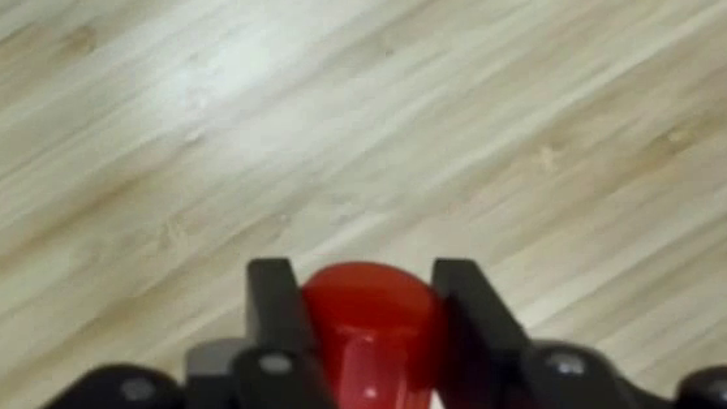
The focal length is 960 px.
Between pixel (438,206) and the handle at pixel (382,387), the distance is 131 mm.
Along the camera's viewing axis, the handle at pixel (382,387) is 158 mm out.
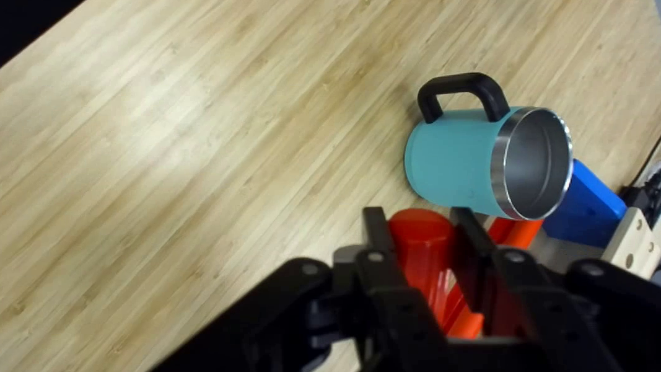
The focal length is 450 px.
Between pixel (274,147) and the mug at pixel (469,162), the distance is 162 mm.
Along the camera's viewing axis, the mug at pixel (469,162) is 377 mm out.
